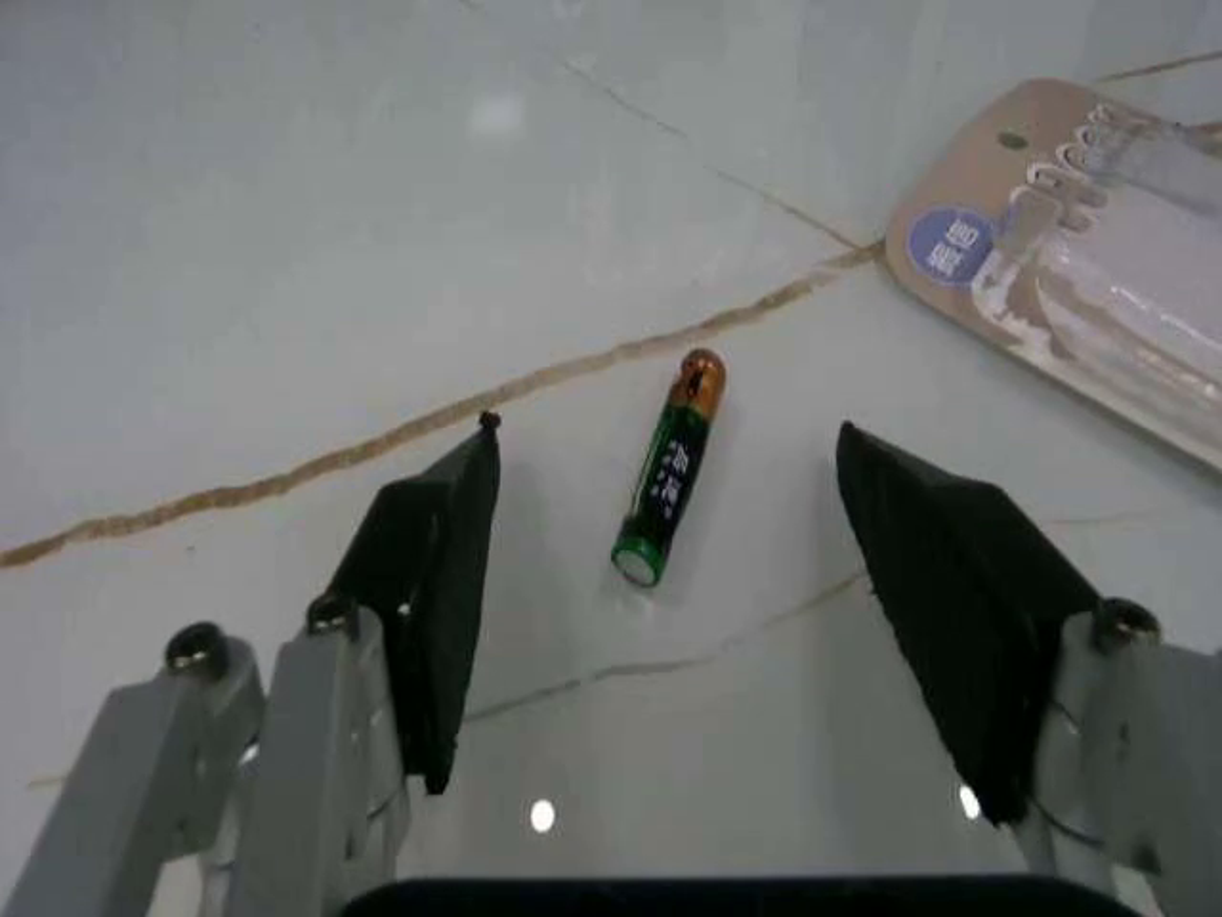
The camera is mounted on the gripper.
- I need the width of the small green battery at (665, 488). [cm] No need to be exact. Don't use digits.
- one centimetre
